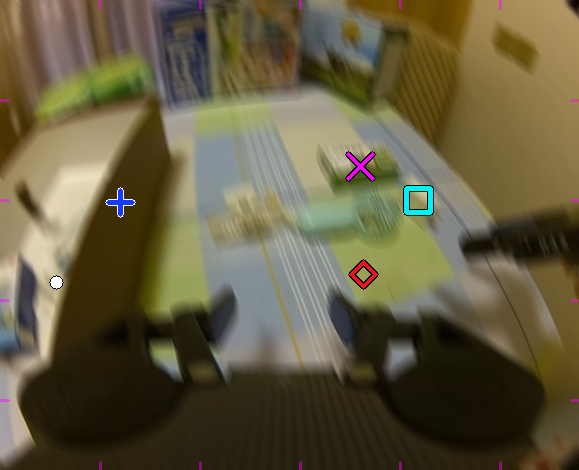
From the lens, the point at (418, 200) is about 32.5 cm away.
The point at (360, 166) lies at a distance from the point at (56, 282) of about 41.2 cm.
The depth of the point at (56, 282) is 21.3 cm.
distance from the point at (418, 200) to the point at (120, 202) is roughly 35.0 cm
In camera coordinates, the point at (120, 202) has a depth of 21.5 cm.
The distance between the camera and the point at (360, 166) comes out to 35.8 cm.
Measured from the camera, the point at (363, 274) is 28.9 cm away.
